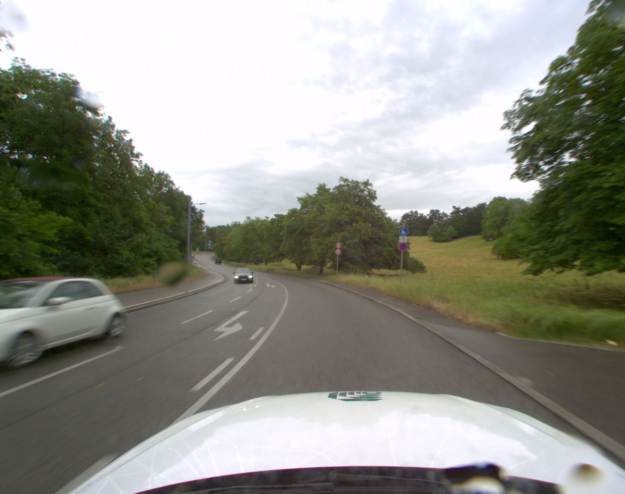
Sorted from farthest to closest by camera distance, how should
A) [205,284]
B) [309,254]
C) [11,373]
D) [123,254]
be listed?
[309,254] → [205,284] → [123,254] → [11,373]

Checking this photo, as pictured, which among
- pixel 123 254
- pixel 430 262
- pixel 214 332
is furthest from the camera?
pixel 430 262

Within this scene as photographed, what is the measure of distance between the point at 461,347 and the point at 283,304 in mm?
9225

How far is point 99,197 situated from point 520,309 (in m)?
30.9

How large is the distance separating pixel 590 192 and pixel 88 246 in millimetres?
30248

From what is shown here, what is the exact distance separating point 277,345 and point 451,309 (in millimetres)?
6038

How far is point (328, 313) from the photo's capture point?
35.5 feet

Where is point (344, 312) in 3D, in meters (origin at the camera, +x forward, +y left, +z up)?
(11.05, -1.16, -2.22)

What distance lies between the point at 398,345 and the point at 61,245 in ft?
85.2

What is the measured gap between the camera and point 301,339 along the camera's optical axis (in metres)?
7.11

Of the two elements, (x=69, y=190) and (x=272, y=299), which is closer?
(x=272, y=299)

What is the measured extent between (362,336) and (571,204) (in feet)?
30.1

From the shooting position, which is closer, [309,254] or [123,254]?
[123,254]

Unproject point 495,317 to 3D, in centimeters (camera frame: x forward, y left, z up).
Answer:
(797, -482, -182)

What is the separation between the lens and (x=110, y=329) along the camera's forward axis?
8.19 m

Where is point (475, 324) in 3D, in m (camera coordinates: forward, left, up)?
(7.99, -4.27, -1.99)

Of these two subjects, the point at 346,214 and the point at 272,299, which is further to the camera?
the point at 346,214

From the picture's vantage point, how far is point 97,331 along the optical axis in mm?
7767

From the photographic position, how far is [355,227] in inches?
1376

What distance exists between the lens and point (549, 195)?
13.5 metres

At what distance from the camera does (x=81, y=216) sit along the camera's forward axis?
2605 cm

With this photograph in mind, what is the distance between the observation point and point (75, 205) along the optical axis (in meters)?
26.2

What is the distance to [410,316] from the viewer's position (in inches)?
372
